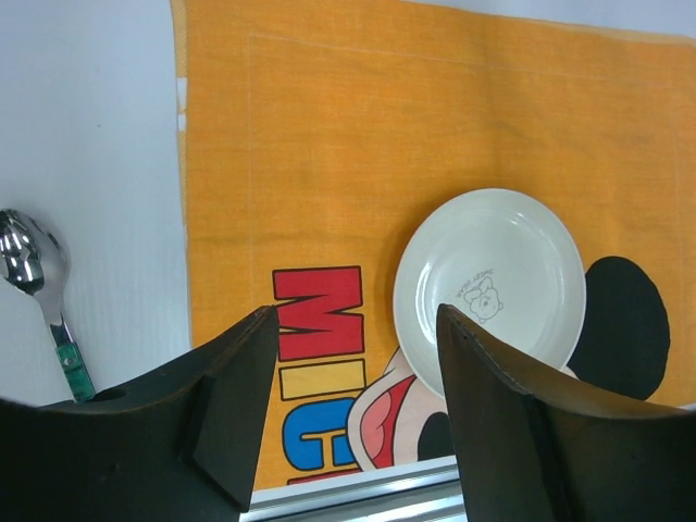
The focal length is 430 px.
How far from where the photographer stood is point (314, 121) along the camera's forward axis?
354 mm

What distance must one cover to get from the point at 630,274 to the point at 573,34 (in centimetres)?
26.0

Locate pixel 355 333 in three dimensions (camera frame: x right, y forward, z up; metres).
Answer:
(0.001, 0.364, -0.061)

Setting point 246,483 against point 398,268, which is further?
point 398,268

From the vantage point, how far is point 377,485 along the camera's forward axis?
37.4 cm

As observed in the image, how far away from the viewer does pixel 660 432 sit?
0.043 metres

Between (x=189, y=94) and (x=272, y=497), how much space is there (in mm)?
330

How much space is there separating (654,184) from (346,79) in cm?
36.1

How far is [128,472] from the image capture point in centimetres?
5.8

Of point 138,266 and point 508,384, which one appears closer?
point 508,384

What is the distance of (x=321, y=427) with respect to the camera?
35.6 cm

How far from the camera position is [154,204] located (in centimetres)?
32.0

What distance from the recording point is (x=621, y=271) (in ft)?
1.479

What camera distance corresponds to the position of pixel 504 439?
0.081m

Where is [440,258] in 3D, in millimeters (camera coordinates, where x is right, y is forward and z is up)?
(79, 382, 3)

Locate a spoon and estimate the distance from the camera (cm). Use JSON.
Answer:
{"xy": [30, 252], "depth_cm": 27.9}

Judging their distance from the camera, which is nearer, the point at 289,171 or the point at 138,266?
the point at 138,266

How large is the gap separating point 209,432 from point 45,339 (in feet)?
0.955
